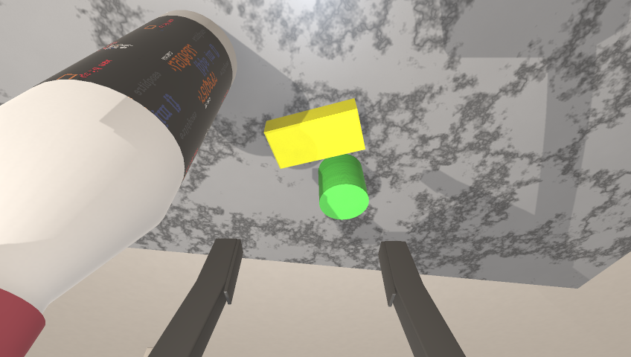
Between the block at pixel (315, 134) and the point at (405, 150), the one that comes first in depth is the block at pixel (315, 134).
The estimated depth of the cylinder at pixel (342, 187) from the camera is 21.0 cm.
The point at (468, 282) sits 202.7 cm from the camera.
